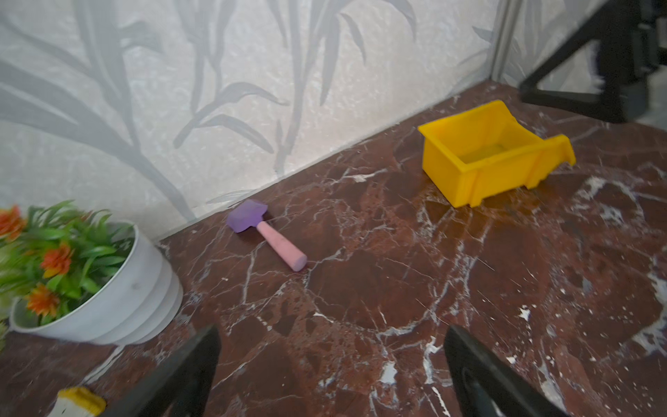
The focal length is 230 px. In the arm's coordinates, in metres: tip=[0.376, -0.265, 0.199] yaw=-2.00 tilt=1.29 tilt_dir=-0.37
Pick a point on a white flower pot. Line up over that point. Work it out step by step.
White flower pot: pixel (130, 310)
Going straight down, the gripper lands at: (371, 414)
Error right in the image ≈ -0.260 m
Error up in the image ≈ 0.083 m
Image right, in the arm's axes = (cos(yaw), sin(yaw)) = (cos(-2.00), sin(-2.00)) = (-0.416, -0.909)
Image up, in the arm's axes = (-sin(yaw), cos(yaw)) = (0.909, -0.416)
Move = error right × image right + error up × image up = -0.260 × (-0.416, -0.909) + 0.083 × (0.909, -0.416) = (0.184, 0.202) m
Goal = tip + move = (0.376, -0.265) + (0.184, 0.202) = (0.560, -0.063) m
Length of the move = √(0.184² + 0.202²) = 0.273 m
Lined up before moving (within 0.02 m)? 0.273 ≥ 0.02, so no
